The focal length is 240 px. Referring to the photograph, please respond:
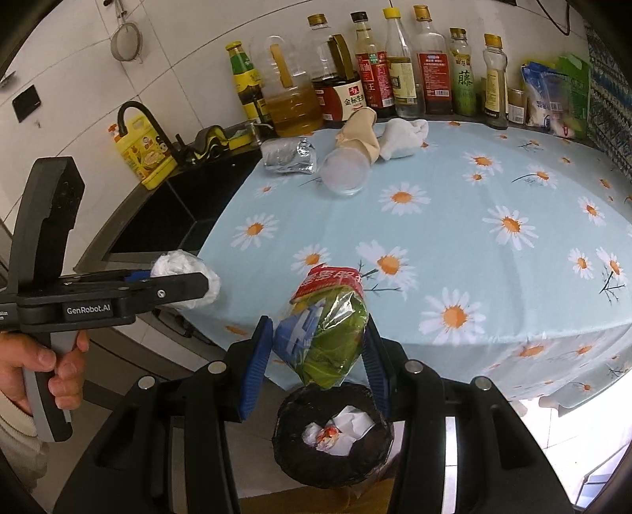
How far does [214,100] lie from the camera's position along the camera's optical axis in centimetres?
53.6

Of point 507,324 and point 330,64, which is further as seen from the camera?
point 330,64

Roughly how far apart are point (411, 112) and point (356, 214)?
32.1 cm

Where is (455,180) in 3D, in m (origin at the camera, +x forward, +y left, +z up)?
(0.258, -0.182, 0.105)

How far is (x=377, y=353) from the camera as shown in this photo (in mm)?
86

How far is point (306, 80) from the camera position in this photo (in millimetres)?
401

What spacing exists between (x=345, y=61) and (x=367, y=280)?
41.0 cm

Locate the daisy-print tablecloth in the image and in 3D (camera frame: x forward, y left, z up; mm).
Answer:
(454, 237), at (208, -139, 24)

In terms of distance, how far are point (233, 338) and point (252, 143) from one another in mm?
446

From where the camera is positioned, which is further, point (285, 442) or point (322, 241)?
point (285, 442)

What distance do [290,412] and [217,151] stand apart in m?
0.658

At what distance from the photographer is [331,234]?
25.8 cm

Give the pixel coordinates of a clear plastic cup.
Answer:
[344, 174]

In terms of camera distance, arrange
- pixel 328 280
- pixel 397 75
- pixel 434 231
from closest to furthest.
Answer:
pixel 328 280 < pixel 434 231 < pixel 397 75

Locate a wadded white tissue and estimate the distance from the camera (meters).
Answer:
(403, 137), 0.278 meters

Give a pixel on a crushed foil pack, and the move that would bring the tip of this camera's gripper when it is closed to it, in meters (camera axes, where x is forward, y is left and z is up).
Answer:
(288, 156), offset (0.200, 0.036, 0.190)

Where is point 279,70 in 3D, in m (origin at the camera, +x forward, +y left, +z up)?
(0.359, 0.065, 0.374)

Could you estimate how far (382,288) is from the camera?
20.0cm

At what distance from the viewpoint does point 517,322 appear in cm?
13.9

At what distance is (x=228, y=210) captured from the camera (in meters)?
0.348

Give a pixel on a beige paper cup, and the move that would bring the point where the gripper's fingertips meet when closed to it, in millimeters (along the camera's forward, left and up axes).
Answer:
[360, 135], offset (167, -63, 211)

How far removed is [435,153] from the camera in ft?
1.007
